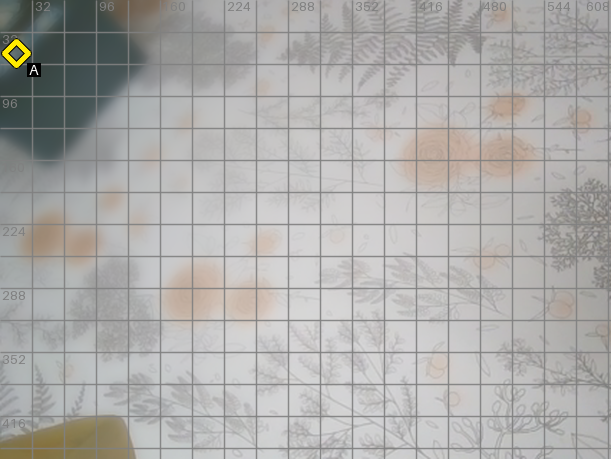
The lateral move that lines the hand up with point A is 10 inches left.
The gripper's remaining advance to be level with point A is 13 inches.
